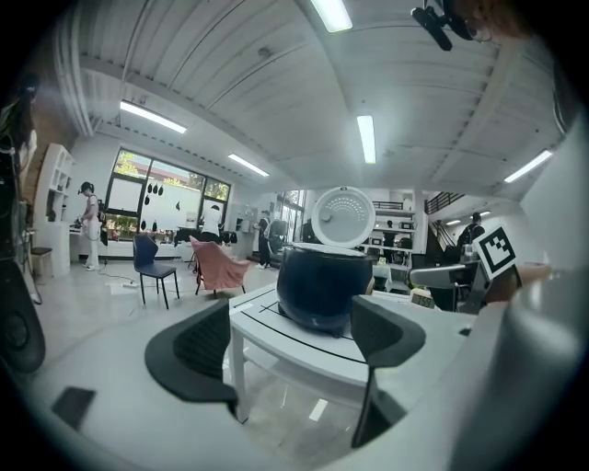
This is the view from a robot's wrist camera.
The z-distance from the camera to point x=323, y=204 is 0.6 meters.
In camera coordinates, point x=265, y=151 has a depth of 2.8 meters.
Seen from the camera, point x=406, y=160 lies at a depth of 2.3 meters.
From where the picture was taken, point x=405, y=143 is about 1.8 meters away.
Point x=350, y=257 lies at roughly 0.3 meters from the camera.
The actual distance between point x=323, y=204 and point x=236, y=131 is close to 2.6 meters.
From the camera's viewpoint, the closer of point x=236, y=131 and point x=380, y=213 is point x=236, y=131.
